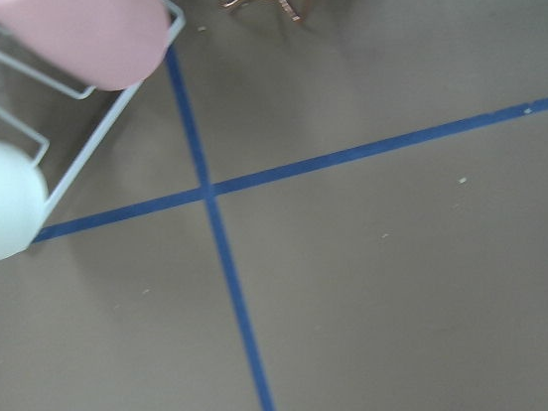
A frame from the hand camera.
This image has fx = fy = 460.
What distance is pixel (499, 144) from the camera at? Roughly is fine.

~37cm

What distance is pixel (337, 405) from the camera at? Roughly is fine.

~36cm

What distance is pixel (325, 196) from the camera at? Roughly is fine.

~36cm

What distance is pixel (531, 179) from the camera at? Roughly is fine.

~37cm

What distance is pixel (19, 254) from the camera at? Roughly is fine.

~35cm

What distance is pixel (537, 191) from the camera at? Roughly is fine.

~37cm

